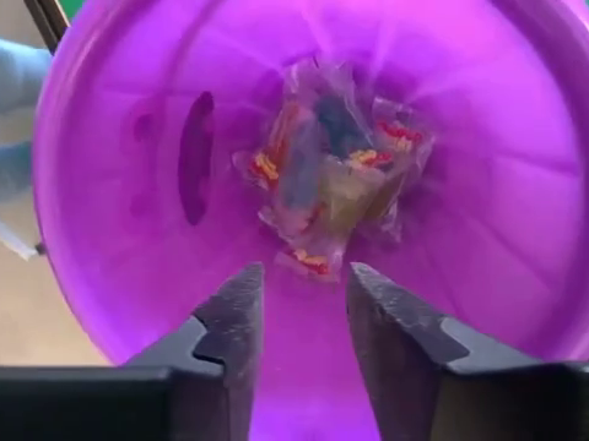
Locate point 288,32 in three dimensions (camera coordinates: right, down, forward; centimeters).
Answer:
(-0.2, -7.8, 16.4)

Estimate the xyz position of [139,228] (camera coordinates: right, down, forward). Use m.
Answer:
(-0.062, 0.003, 0.157)

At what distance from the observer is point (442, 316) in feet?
0.246

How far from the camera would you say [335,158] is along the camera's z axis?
0.214 metres

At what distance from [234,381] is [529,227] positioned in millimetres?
106

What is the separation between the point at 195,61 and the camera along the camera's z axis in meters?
0.148

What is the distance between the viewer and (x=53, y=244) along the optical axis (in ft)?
0.417

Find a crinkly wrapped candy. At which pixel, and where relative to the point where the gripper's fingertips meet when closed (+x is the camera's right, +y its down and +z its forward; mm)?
[329, 184], offset (13, -37, 109)

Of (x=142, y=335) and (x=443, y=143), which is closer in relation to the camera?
(x=142, y=335)

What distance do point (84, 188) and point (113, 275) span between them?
33 mm

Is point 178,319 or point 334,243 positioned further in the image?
point 334,243

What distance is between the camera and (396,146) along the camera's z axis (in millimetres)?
212

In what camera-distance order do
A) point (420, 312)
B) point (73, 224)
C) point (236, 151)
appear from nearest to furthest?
1. point (420, 312)
2. point (73, 224)
3. point (236, 151)

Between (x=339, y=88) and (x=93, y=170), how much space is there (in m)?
0.128

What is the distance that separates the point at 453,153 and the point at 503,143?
0.050 m

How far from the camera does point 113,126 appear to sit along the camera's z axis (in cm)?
13.5

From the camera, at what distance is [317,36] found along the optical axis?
17.3 cm

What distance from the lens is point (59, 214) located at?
0.412 ft
